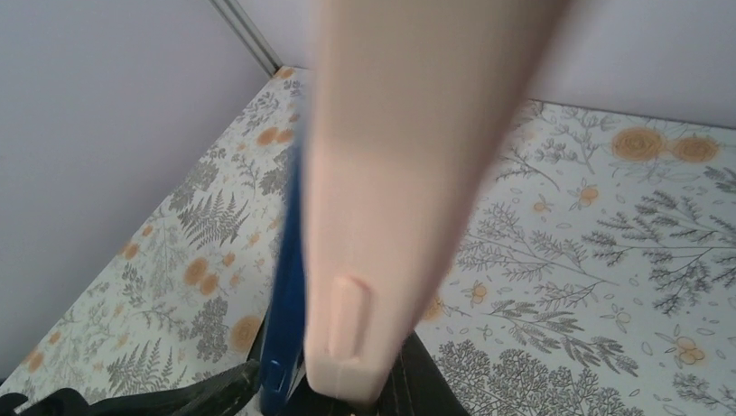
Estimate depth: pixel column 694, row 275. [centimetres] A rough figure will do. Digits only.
28
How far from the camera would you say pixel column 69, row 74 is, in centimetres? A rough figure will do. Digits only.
56
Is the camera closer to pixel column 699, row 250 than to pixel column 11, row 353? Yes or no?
yes
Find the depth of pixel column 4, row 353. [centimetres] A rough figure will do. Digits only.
61
